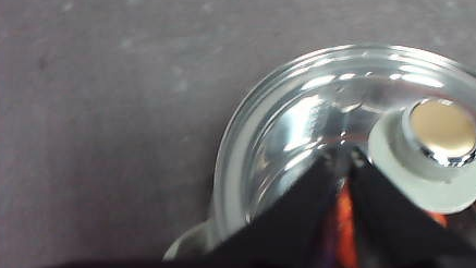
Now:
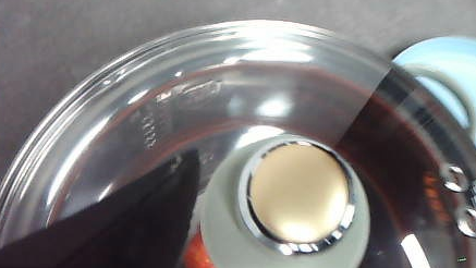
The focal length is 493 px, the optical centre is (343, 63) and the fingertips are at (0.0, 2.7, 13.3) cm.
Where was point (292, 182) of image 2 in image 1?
[437, 122]
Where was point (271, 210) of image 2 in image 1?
[422, 135]
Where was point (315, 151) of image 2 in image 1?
[454, 109]
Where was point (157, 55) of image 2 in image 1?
[334, 58]
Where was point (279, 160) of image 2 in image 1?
[429, 108]
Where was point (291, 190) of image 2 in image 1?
[436, 127]
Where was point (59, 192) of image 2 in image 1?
[261, 138]
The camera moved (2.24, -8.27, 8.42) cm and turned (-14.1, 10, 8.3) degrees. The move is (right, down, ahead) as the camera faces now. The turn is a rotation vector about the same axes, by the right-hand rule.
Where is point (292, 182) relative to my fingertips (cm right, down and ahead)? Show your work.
In image 1: (437, 122)
Lens distortion: small
Without the rotation = (437, 122) rotated by (14.1, -10, -8.3) degrees = (349, -8)
Parallax in y = -8 - 182 = -190 px
Pixels from centre = -8 - 63 = -71 px
Depth = (focal length * move down - pixels from centre * move ahead) / parallax = (493 * (-8.27) - (-71) * 8.42) / (-190) = (-4077.11 - (-597.82)) / (-190) = -3479.29 / (-190) = 18.3 cm
Right of the camera = (x - centre x) * depth / focal length = (292 - 343) * 18.3 / 493 = -1.9 cm
Down from the camera = (y - centre y) * depth / focal length = (182 - 63) * 18.3 / 493 = 4.4 cm
From the fingertips = (right, down, depth) - fingertips = (-1.9, 4.4, 18.3) - (0.0, 2.7, 13.3) = (-1.9, 1.7, 5.0) cm
Between the fingers? no
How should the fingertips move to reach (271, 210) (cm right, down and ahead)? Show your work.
In image 1: (422, 135)
Lens distortion: small
Without the rotation = (422, 135) rotated by (14.1, -10, -8.3) degrees = (336, 7)
Parallax in y = 7 - 210 = -203 px
Pixels from centre = 7 - 63 = -56 px
Depth = (focal length * move down - pixels from centre * move ahead) / parallax = (493 * (-8.27) - (-56) * 8.42) / (-203) = (-4077.11 - (-471.52)) / (-203) = -3605.59 / (-203) = 17.8 cm
Right of the camera = (x - centre x) * depth / focal length = (271 - 343) * 17.8 / 493 = -2.6 cm
Down from the camera = (y - centre y) * depth / focal length = (210 - 63) * 17.8 / 493 = 5.3 cm
From the fingertips = (right, down, depth) - fingertips = (-2.6, 5.3, 17.8) - (0.0, 2.7, 13.3) = (-2.6, 2.6, 4.5) cm
Between the fingers? no
